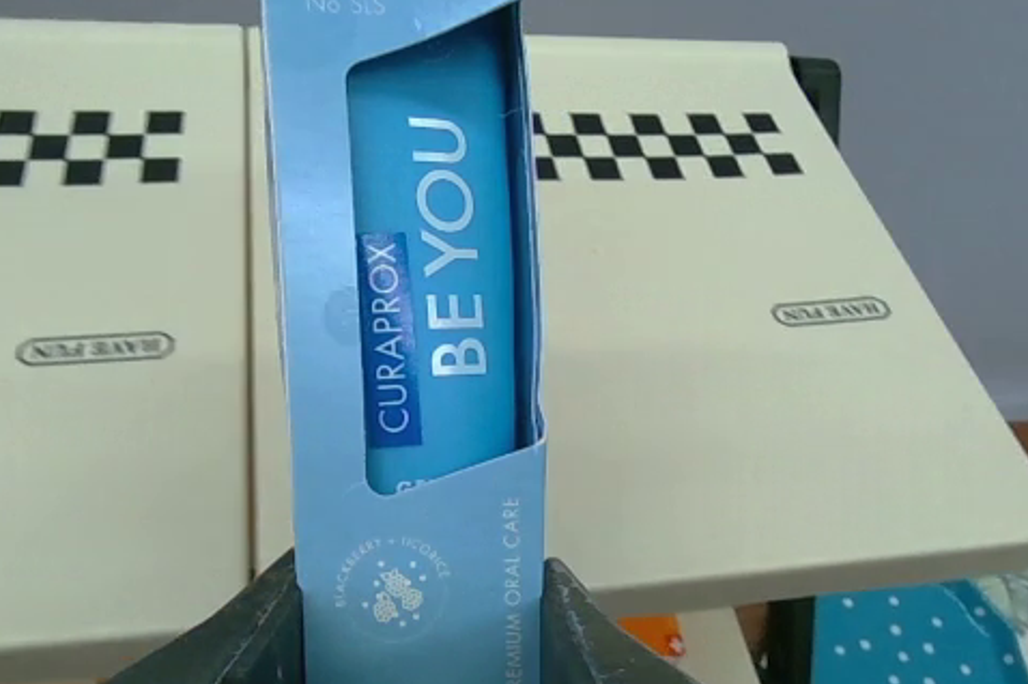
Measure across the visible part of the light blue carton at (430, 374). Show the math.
Physical size: about 3.8 cm
Edge pixels: (288, 382), (539, 368)
Apparent size = sqrt((539 - 288)^2 + (382 - 368)^2) = 251 px
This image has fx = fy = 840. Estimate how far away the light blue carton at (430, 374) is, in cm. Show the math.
Depth = focal length * physical size / apparent size = 840 * 3.8 / 251 = 12.7 cm
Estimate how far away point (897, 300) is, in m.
0.287
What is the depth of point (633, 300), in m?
0.271
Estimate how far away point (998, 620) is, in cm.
68.2
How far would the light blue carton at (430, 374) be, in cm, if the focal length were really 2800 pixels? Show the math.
Depth = focal length * physical size / apparent size = 2800 * 3.8 / 251 = 42.4 cm
